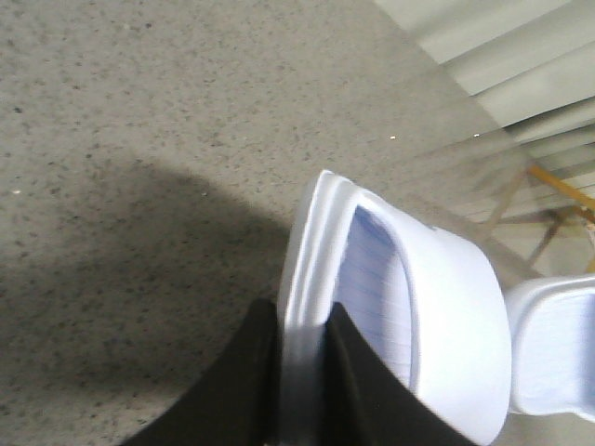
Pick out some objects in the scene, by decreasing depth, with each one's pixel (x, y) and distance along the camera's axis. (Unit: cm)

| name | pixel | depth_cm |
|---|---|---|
| white corrugated panel | [540, 148] | 99.6 |
| white corrugated panel | [580, 114] | 87.2 |
| white corrugated panel | [567, 79] | 73.0 |
| white corrugated panel | [568, 28] | 59.6 |
| white corrugated panel | [470, 25] | 57.2 |

